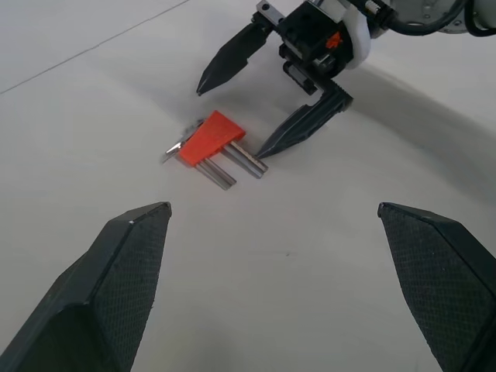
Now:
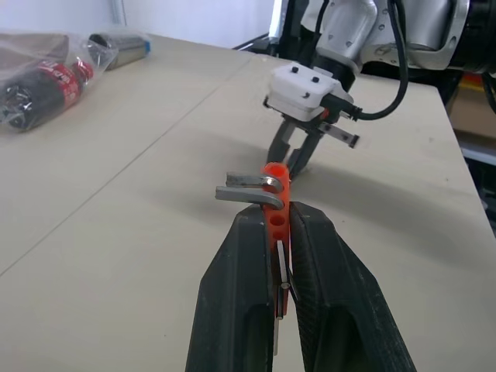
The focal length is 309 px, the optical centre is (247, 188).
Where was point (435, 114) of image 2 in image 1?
out of view
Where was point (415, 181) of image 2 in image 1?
[478, 77]
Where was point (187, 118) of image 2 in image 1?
out of view
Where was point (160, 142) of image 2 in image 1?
out of view
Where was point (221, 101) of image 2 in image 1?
out of view
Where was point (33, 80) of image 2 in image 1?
out of view
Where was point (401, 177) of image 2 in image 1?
[464, 70]
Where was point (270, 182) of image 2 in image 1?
moved
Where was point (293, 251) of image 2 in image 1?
on the gripper
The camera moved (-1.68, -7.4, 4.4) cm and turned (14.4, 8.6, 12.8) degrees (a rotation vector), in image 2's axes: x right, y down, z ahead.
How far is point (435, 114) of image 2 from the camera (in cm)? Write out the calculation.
In image 1: out of view, so can't triangulate
Depth ≈ 54.3 cm
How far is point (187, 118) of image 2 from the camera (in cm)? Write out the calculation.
In image 1: out of view, so can't triangulate
Depth ≈ 43.7 cm
